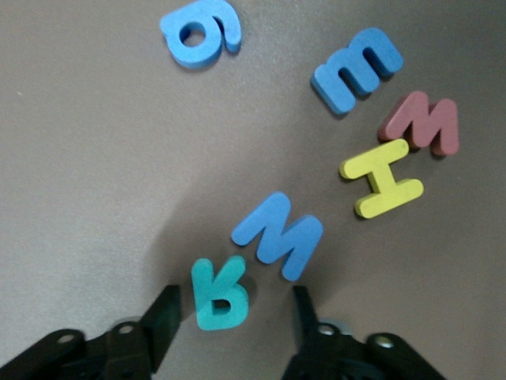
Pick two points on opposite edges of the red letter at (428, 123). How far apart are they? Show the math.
Real size ≈ 3.3 cm
Opposite edges: (390, 113), (458, 131)
Size in the image = √((458 - 390)² + (131 - 113)²) = 70 px
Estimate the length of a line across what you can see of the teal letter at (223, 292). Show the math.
Real size ≈ 2.5 cm
Opposite edges: (193, 295), (245, 291)
Size in the image = √((245 - 193)² + (295 - 291)²) = 52 px
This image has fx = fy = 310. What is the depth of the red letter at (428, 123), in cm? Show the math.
Distance from the camera = focal length × real size / size in the image = 310 × 3.3 / 70 = 14.6 cm
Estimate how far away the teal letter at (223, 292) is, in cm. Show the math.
Distance from the camera = focal length × real size / size in the image = 310 × 2.5 / 52 = 14.9 cm
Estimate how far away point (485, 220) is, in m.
0.15
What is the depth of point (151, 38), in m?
0.14
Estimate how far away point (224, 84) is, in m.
0.14
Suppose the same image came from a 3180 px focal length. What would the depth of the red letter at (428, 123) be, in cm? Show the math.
Distance from the camera = focal length × real size / size in the image = 3180 × 3.3 / 70 = 149.9 cm
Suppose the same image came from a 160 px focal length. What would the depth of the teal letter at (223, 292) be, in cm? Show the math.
Distance from the camera = focal length × real size / size in the image = 160 × 2.5 / 52 = 7.7 cm
